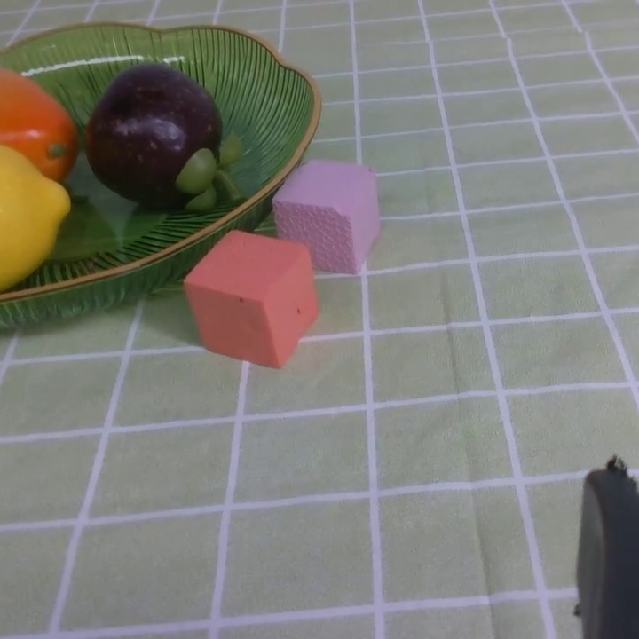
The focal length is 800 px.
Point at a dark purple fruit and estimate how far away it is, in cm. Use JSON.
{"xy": [153, 138], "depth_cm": 35.5}
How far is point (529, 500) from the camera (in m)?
0.27
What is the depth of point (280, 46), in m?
0.54
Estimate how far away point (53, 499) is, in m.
0.28
